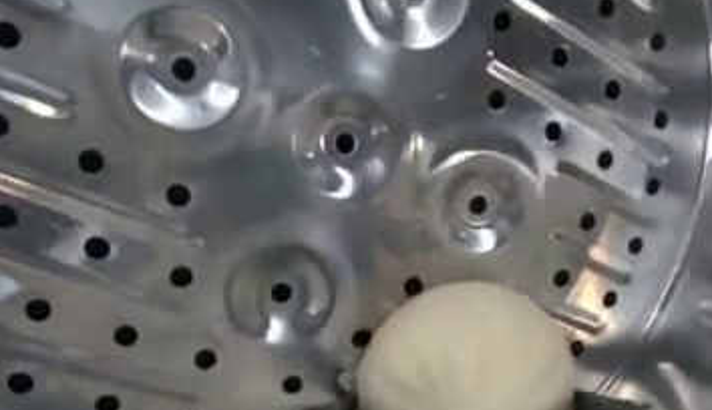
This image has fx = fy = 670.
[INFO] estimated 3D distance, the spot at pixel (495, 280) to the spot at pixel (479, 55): 78 millimetres
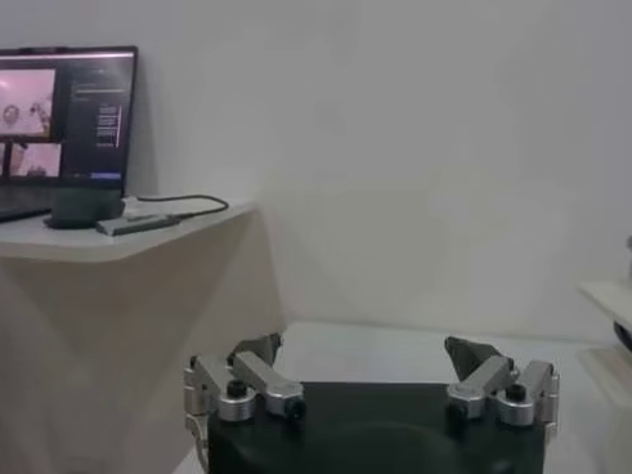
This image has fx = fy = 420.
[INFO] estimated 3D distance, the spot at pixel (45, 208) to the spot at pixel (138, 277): 264 millimetres
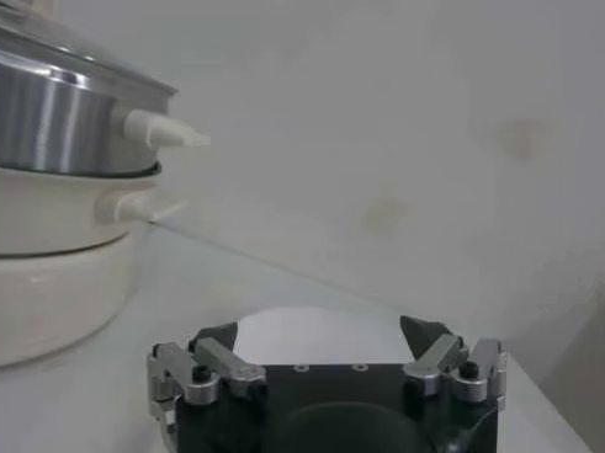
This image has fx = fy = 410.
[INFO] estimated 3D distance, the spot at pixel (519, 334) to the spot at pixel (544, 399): 191 millimetres
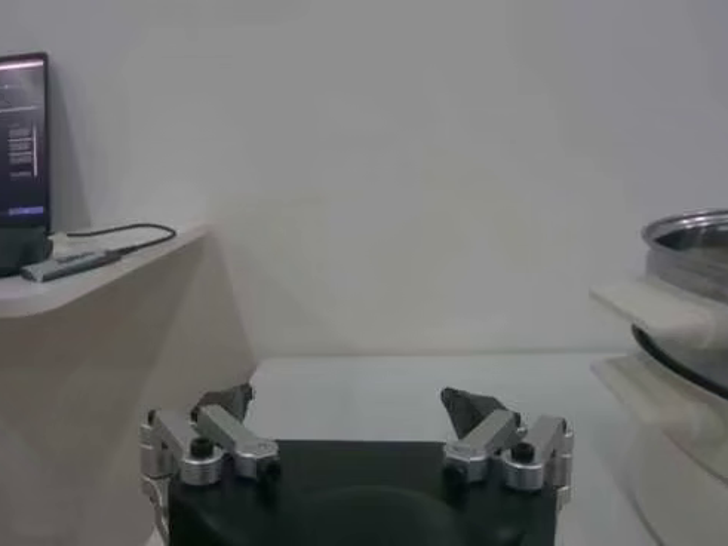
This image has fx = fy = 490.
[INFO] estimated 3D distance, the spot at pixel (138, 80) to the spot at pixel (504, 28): 492 millimetres
